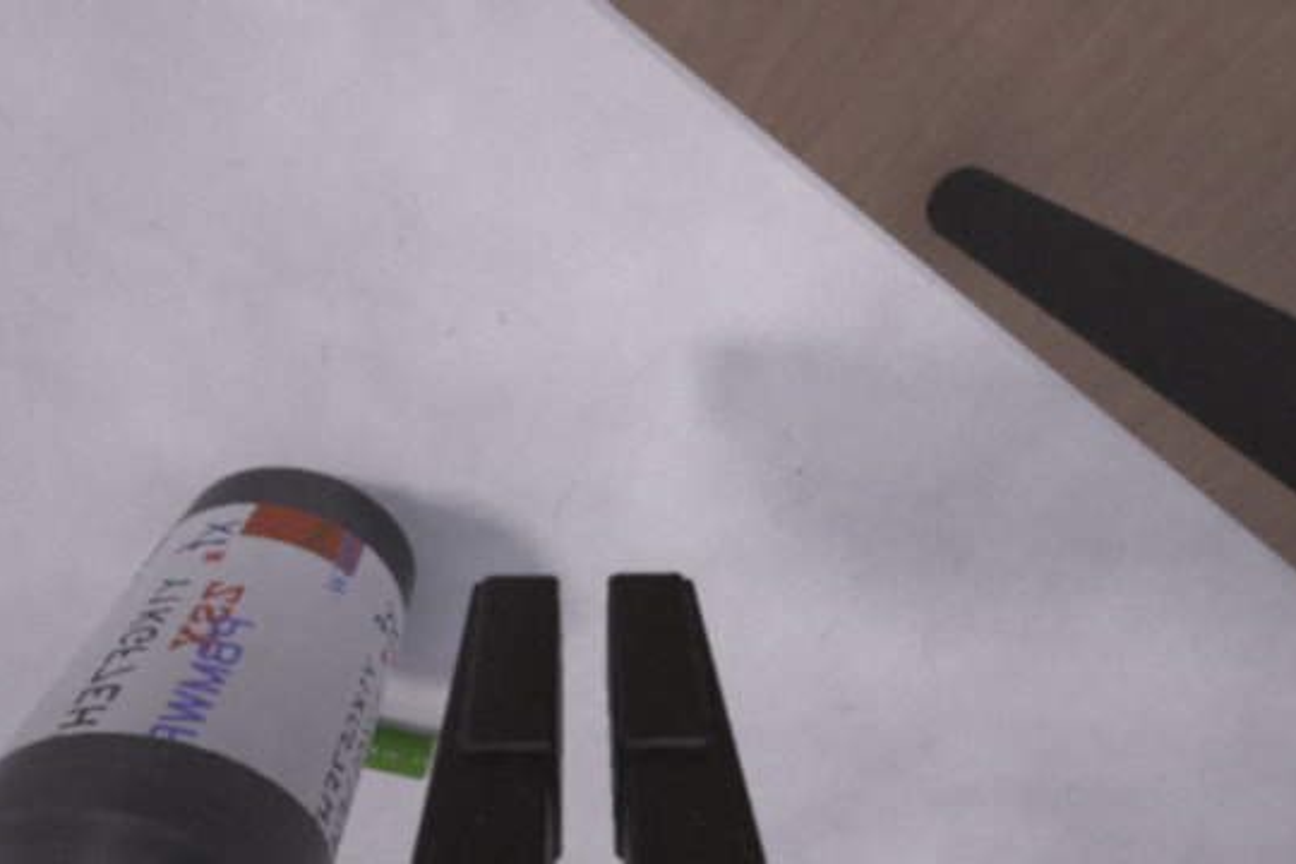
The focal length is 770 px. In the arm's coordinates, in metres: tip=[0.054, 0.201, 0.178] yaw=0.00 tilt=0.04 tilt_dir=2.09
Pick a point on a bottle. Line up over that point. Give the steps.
Bottle: pixel (212, 692)
Where the gripper would land: (587, 356)
Gap right in the picture: about -0.060 m
Gap up in the picture: about -0.030 m
Picture right, in the arm's axes = (cos(yaw), sin(yaw)) = (cos(0.00), sin(0.00)) = (1.000, 0.000)
Picture up, in the arm's axes = (-sin(yaw), cos(yaw)) = (0.000, 1.000)
Move = gap right * picture right + gap up * picture up = -0.060 * (1.000, 0.000) + (-0.030) * (0.000, 1.000) = (-0.060, -0.030) m
New position = tip + move = (0.054, 0.201) + (-0.060, -0.030) = (-0.006, 0.171) m
Distance to move = sqrt((-0.060)^2 + (-0.030)^2) = 0.067 m
Already lined up (within 0.02 m)? 0.067 >= 0.02, so no
